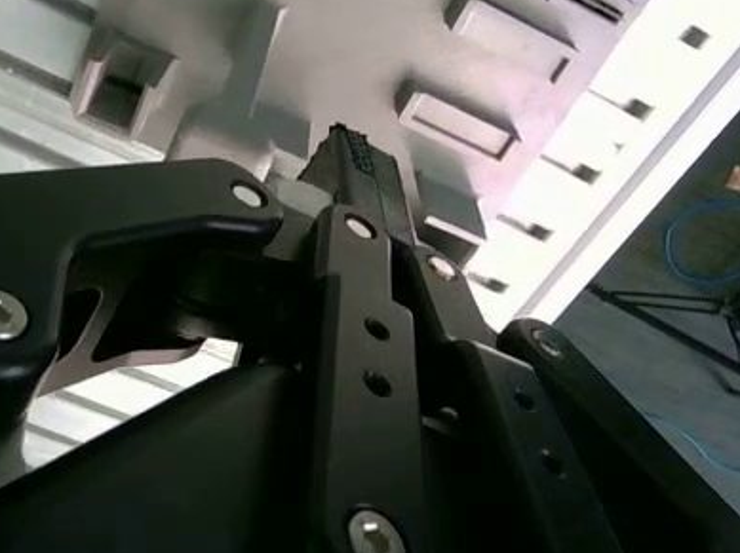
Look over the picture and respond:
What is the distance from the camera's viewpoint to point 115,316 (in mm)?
104

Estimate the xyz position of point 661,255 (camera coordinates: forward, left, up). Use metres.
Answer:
(1.416, -0.523, 0.040)

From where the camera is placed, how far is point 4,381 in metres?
0.07

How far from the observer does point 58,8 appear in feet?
1.07

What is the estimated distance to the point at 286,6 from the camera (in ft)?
1.06

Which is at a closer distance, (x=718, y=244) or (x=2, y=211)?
(x=2, y=211)

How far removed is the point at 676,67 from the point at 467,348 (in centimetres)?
30.0

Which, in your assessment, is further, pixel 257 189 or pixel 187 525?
pixel 257 189

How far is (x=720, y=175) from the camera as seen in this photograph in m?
1.32

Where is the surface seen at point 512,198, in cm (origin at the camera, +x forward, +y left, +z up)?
(39.4, -7.3, 4.0)

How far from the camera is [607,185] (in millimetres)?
391

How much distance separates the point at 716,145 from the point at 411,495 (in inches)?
53.61

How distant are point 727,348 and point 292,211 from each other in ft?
4.93

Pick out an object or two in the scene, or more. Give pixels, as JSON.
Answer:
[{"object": "blue cable", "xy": [718, 217]}]

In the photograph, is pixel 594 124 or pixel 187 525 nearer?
pixel 187 525

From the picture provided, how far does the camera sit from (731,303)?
134.9cm

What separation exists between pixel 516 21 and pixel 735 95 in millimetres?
120

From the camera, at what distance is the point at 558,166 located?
386 millimetres
